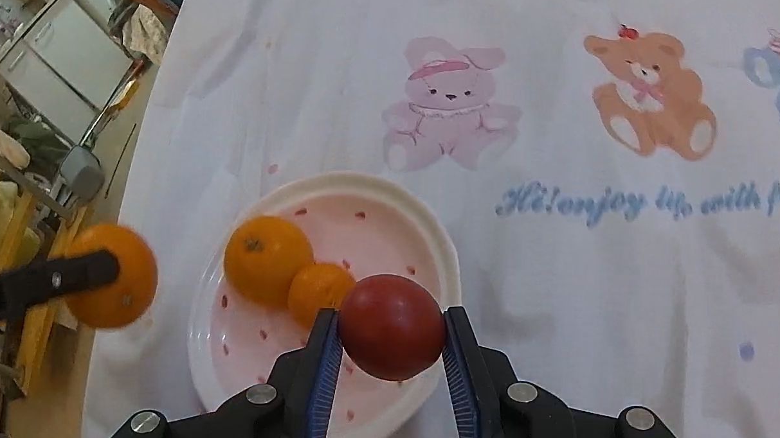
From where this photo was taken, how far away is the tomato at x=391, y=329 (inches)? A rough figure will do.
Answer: Approx. 4 in.
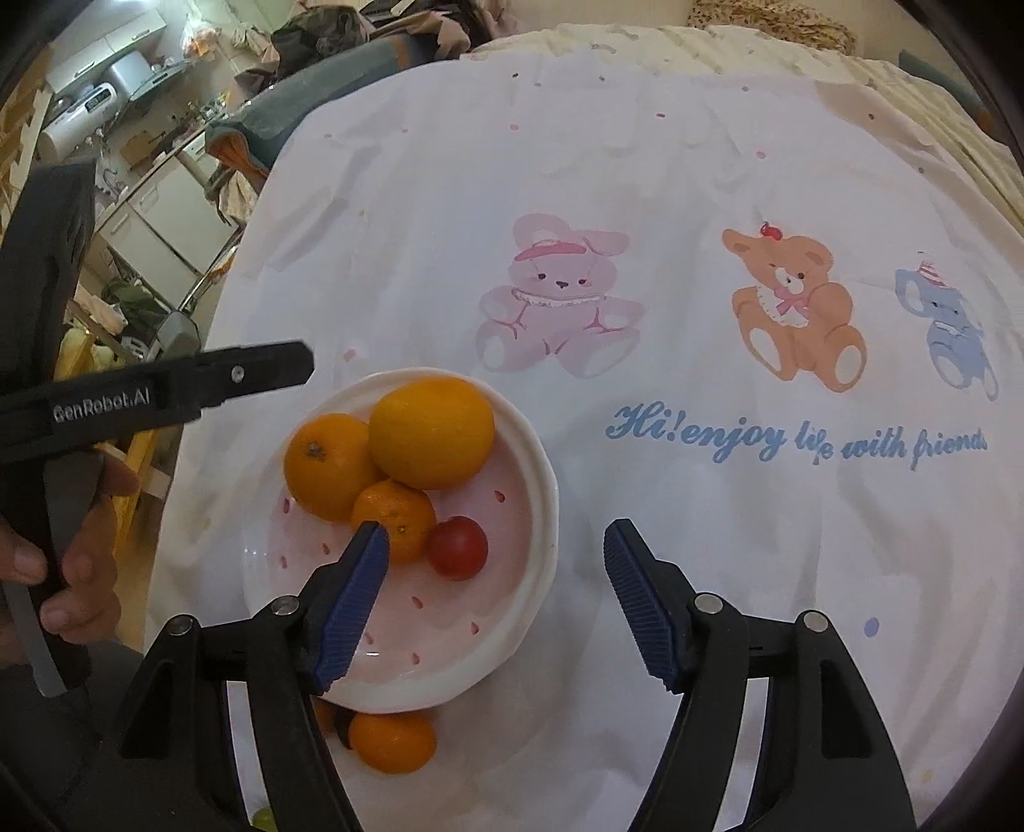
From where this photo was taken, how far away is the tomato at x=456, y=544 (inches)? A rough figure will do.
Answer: Approx. 7 in.
